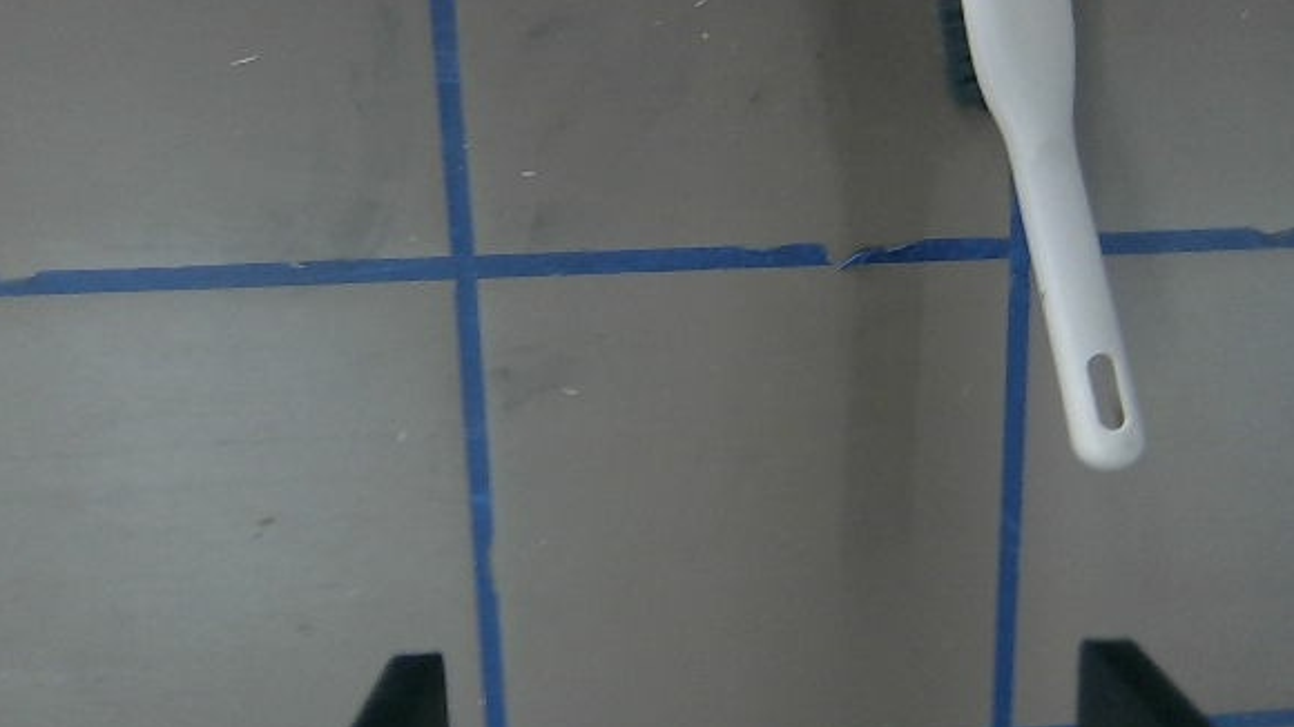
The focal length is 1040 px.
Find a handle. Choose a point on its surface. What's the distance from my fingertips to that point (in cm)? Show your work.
Where the fingertips would meet: pixel (755, 670), depth ≈ 16.0 cm
Handle: pixel (1087, 349), depth ≈ 36.9 cm
Forward = object depth − fingertip depth = 36.9 − 16.0 = 20.9 cm
Right of the fingertips ≈ 13.4 cm
Down from the fingertips ≈ -4.0 cm
Distance = √(forward² + right² + down²) = √(20.9² + 13.4² + (-4.0)²) = 25.1 cm
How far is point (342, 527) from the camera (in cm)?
45.2
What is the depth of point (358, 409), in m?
0.442
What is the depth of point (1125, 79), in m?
0.433
